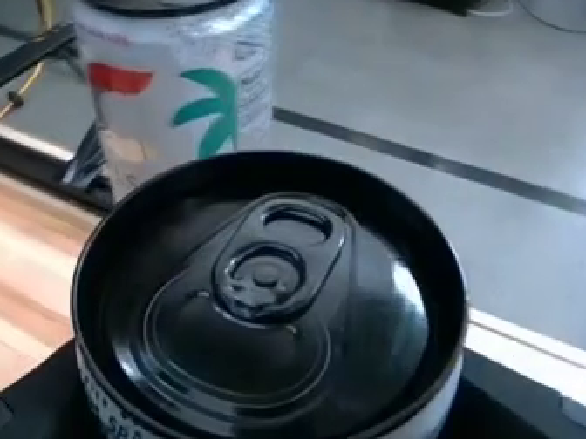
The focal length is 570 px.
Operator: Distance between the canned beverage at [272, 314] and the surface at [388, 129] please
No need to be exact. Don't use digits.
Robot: one thousand eight hundred eighty-five millimetres
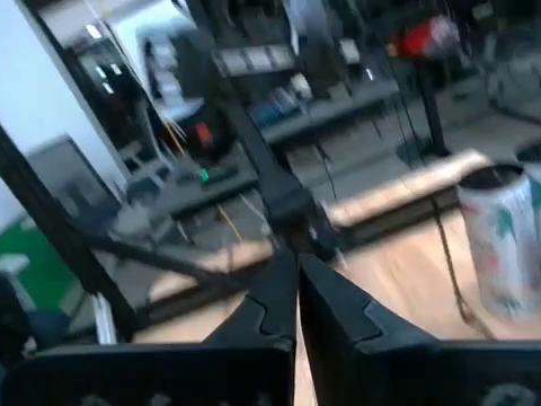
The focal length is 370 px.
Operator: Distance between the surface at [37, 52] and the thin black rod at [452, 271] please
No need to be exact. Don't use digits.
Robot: three thousand seven hundred twenty-three millimetres
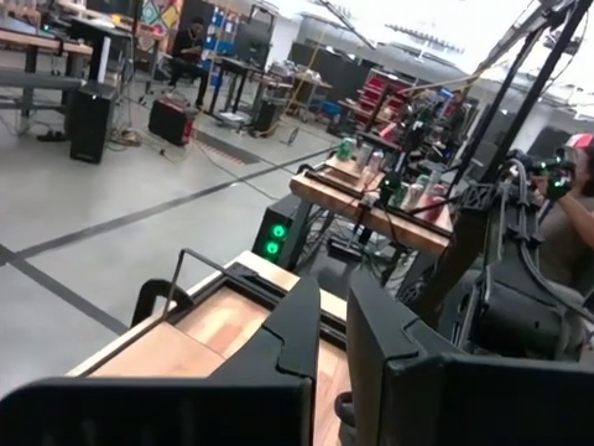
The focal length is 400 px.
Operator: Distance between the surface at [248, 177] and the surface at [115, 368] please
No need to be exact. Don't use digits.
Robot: four thousand forty-nine millimetres
